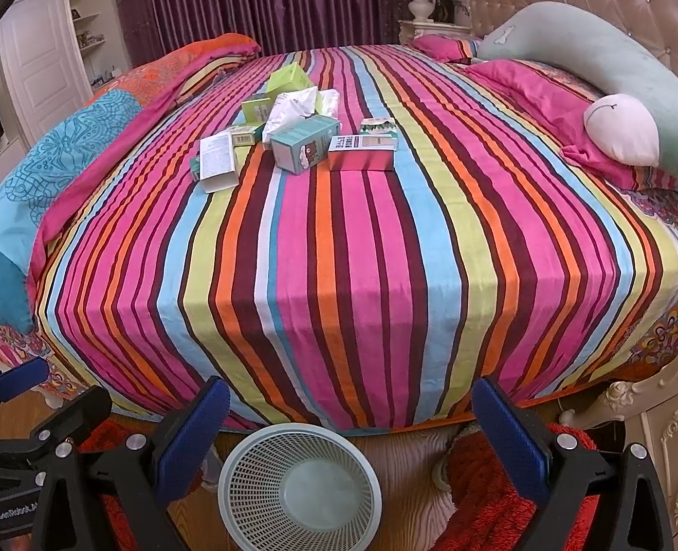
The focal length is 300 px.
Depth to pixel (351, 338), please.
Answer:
About 27.3 cm
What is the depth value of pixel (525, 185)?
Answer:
About 31.7 cm
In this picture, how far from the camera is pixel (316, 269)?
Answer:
About 26.8 cm
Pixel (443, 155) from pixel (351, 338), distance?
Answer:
About 27.6 cm
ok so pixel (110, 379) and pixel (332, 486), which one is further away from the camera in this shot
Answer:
Pixel (332, 486)
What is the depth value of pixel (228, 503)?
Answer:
About 34.2 cm
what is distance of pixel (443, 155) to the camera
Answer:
About 36.9 cm
